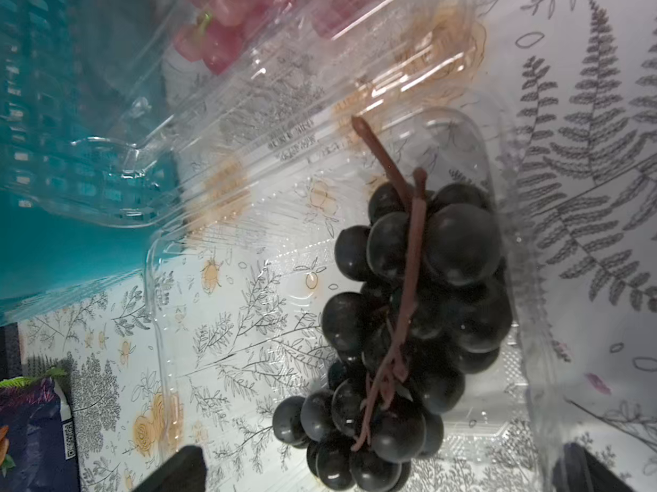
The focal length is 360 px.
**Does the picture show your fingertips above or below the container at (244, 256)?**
Below

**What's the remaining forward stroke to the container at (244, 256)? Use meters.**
0.132 m

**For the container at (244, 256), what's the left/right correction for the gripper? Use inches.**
Left 3.2 in

